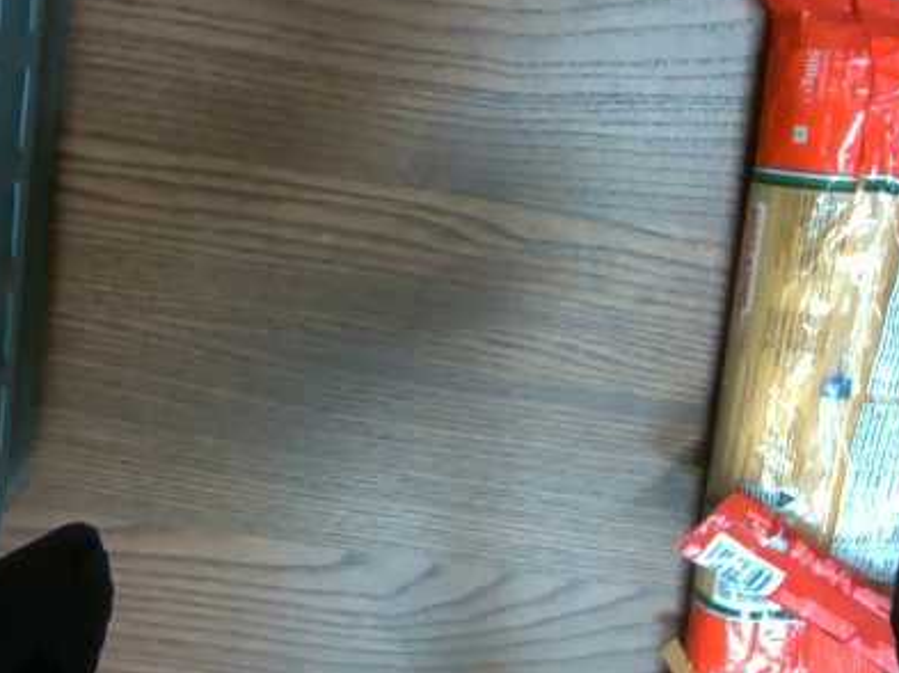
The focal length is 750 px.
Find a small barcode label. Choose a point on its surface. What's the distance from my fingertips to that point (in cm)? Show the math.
Where the fingertips would meet: pixel (483, 568), depth ≈ 9.5 cm
Small barcode label: pixel (728, 561), depth ≈ 30.2 cm
Forward = object depth - fingertip depth = 30.2 - 9.5 = 20.7 cm
Right of the fingertips ≈ 9.8 cm
Down from the fingertips ≈ 7.1 cm
Total distance = sqrt(forward^2 + right^2 + down^2) = sqrt(20.7^2 + 9.8^2 + 7.1^2) = 24.0 cm
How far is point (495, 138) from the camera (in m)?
0.28
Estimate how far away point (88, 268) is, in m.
0.29
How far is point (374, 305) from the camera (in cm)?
29.8
